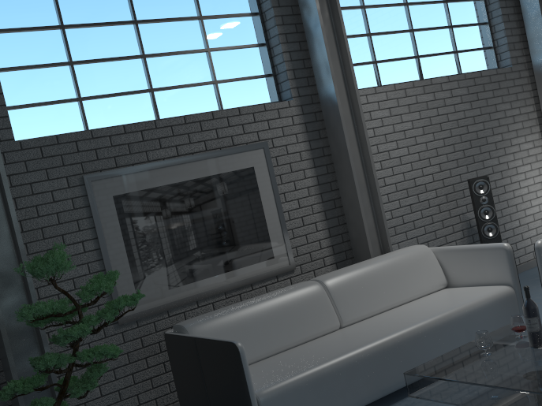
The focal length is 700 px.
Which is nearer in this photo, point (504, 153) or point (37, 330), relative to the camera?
point (37, 330)

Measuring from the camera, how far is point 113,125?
16.1 ft

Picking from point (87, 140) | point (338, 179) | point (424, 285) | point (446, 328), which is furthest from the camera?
point (338, 179)

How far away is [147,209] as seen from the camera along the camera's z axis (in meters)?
4.76

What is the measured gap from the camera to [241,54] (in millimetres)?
5581

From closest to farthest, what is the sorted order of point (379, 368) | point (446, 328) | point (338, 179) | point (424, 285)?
1. point (379, 368)
2. point (446, 328)
3. point (424, 285)
4. point (338, 179)

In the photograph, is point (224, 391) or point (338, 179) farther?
point (338, 179)

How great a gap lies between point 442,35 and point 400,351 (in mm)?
3891

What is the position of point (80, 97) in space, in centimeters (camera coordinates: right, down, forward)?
(-131, -72, 478)

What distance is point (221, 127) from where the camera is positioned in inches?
204

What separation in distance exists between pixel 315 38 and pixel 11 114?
92.6 inches

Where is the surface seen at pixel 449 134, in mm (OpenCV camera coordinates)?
(1643, -630, 6537)

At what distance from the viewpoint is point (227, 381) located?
3.62 m

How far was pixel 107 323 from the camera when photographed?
318 centimetres

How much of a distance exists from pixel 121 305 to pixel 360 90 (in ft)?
11.3

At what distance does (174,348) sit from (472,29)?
4.79 m

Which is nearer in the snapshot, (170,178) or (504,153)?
(170,178)

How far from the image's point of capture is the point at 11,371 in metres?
3.89

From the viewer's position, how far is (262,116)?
5389 mm

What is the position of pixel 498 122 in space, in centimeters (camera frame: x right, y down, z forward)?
(222, -78, 694)

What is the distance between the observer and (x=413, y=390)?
3.60 metres

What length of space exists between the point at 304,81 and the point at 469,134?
1.94m

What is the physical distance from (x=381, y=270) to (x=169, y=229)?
151 cm
